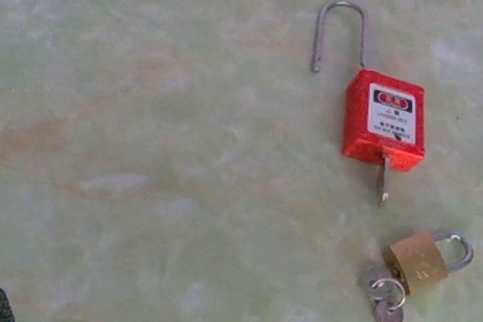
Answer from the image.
To keep the brass padlock at x=426, y=259 in view, which half of the photo should you cover, the right or left?

Left

Turn the image a quarter turn anticlockwise: which of the brass padlock at x=426, y=259 or the red padlock at x=384, y=118 is then nearer the right-hand edge?

The brass padlock

If the brass padlock at x=426, y=259 slid sideways at a constant speed, which way, left or right, would get it out of the photo later?

Left

